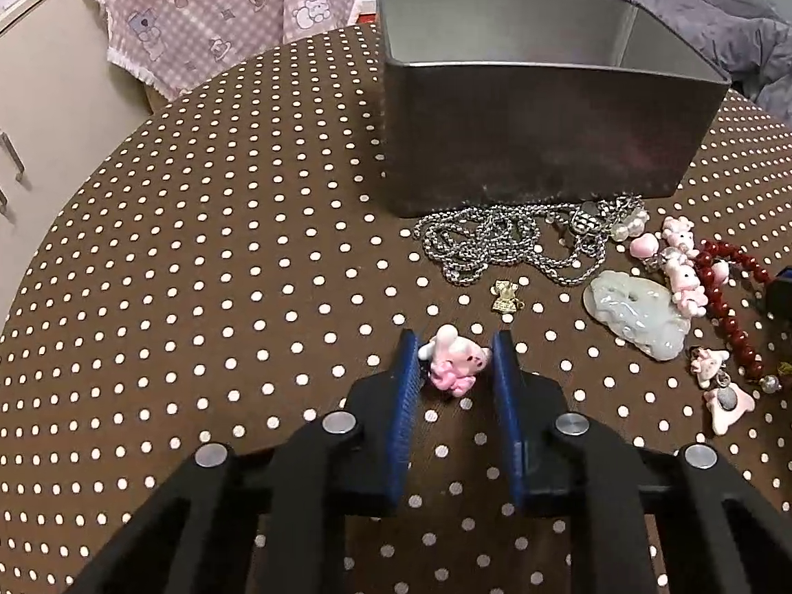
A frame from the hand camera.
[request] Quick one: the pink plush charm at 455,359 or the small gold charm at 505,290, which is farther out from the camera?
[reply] The small gold charm
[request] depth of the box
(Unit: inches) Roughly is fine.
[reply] 5 in
